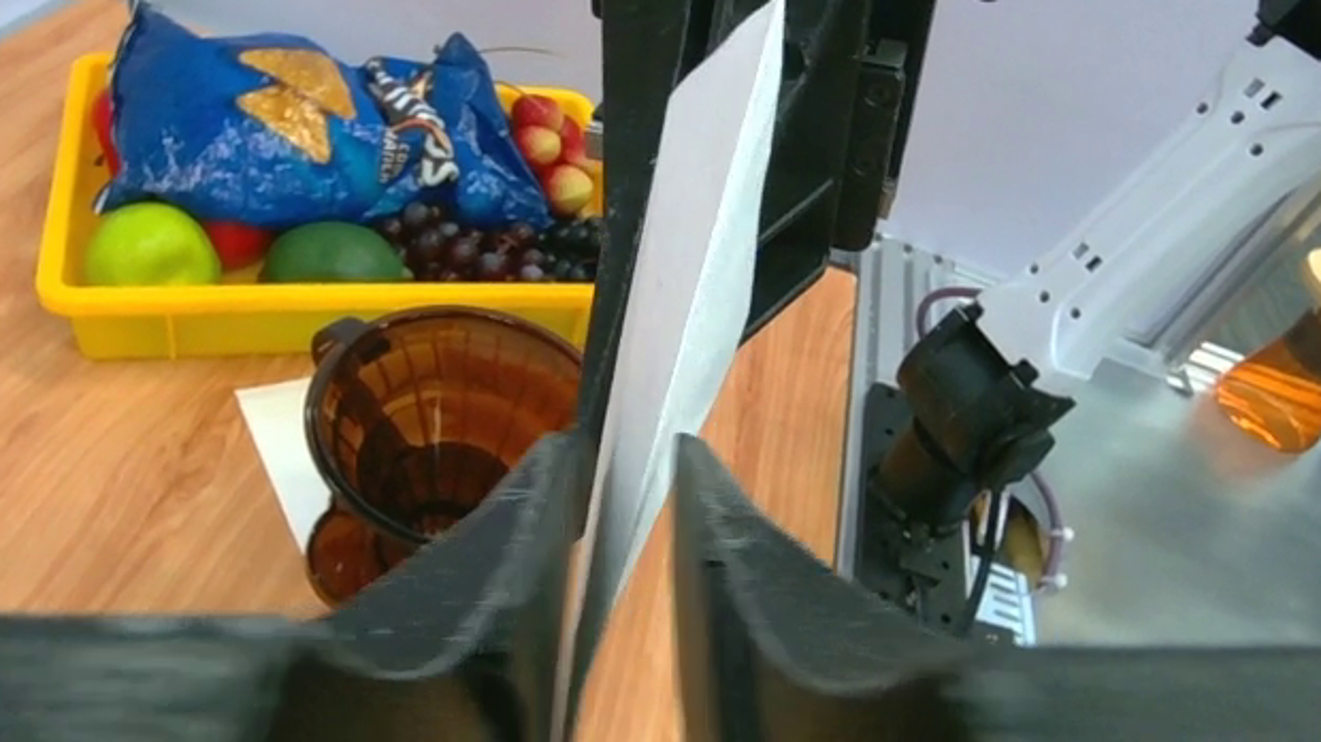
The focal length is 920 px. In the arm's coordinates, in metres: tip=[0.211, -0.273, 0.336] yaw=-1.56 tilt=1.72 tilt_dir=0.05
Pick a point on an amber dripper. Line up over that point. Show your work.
Amber dripper: pixel (442, 412)
Going straight down, the gripper lands at: (619, 452)
Gap right in the image ≈ -0.036 m
Gap up in the image ≈ 0.141 m
Image right, in the arm's axes = (cos(yaw), sin(yaw)) = (cos(-1.56), sin(-1.56)) = (0.011, -1.000)
Image up, in the arm's axes = (-sin(yaw), cos(yaw)) = (1.000, 0.011)
Move = gap right * image right + gap up * image up = -0.036 * (0.011, -1.000) + 0.141 * (1.000, 0.011) = (0.141, 0.038) m
New position = tip + move = (0.211, -0.273) + (0.141, 0.038) = (0.352, -0.235) m
Distance to move = sqrt(0.141^2 + 0.038^2) = 0.146 m
Lined up before moving (within 0.02 m)? 0.146 >= 0.02, so no
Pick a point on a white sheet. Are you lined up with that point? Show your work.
White sheet: pixel (282, 433)
Going straight down, the gripper lands at: (619, 452)
Gap right in the image ≈ -0.129 m
Gap up in the image ≈ 0.254 m
Image right, in the arm's axes = (cos(yaw), sin(yaw)) = (cos(-1.56), sin(-1.56)) = (0.011, -1.000)
Image up, in the arm's axes = (-sin(yaw), cos(yaw)) = (1.000, 0.011)
Move = gap right * image right + gap up * image up = -0.129 * (0.011, -1.000) + 0.254 * (1.000, 0.011) = (0.253, 0.132) m
New position = tip + move = (0.211, -0.273) + (0.253, 0.132) = (0.464, -0.141) m
Distance to move = sqrt(0.253^2 + 0.132^2) = 0.285 m
Lined up (within 0.02 m)? 0.285 >= 0.02, so no
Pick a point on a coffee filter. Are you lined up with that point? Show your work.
Coffee filter: pixel (695, 233)
Going straight down, the gripper lands at: (619, 452)
Gap right in the image ≈ 0.002 m
Gap up in the image ≈ 0.007 m
Image right, in the arm's axes = (cos(yaw), sin(yaw)) = (cos(-1.56), sin(-1.56)) = (0.011, -1.000)
Image up, in the arm's axes = (-sin(yaw), cos(yaw)) = (1.000, 0.011)
Move = gap right * image right + gap up * image up = 0.002 * (0.011, -1.000) + 0.007 * (1.000, 0.011) = (0.007, -0.002) m
New position = tip + move = (0.211, -0.273) + (0.007, -0.002) = (0.218, -0.275) m
Distance to move = sqrt(0.007^2 + (-0.002)^2) = 0.007 m
Lined up (within 0.02 m)? 0.007 < 0.02, so yes
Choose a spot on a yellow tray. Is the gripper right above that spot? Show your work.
Yellow tray: pixel (199, 323)
Going straight down, the gripper lands at: (619, 452)
Gap right in the image ≈ -0.186 m
Gap up in the image ≈ 0.292 m
Image right, in the arm's axes = (cos(yaw), sin(yaw)) = (cos(-1.56), sin(-1.56)) = (0.011, -1.000)
Image up, in the arm's axes = (-sin(yaw), cos(yaw)) = (1.000, 0.011)
Move = gap right * image right + gap up * image up = -0.186 * (0.011, -1.000) + 0.292 * (1.000, 0.011) = (0.290, 0.189) m
New position = tip + move = (0.211, -0.273) + (0.290, 0.189) = (0.501, -0.084) m
Distance to move = sqrt(0.290^2 + 0.189^2) = 0.346 m
Lined up (within 0.02 m)? 0.346 >= 0.02, so no
